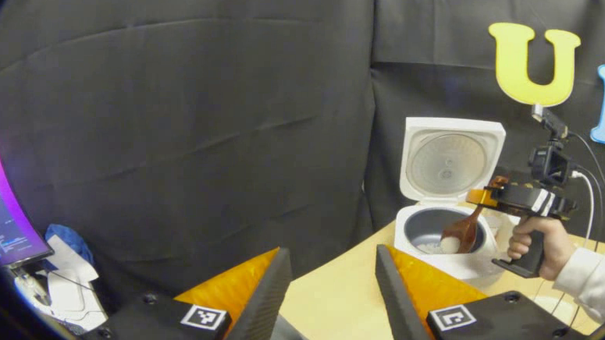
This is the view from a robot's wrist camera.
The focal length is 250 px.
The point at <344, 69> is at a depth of ninety-nine centimetres.
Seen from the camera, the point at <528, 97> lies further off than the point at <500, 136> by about thirteen centimetres.
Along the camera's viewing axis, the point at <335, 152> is one hundred nine centimetres out.
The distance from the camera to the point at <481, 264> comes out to thirty-nine centimetres.
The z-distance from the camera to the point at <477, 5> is sixty-one centimetres.
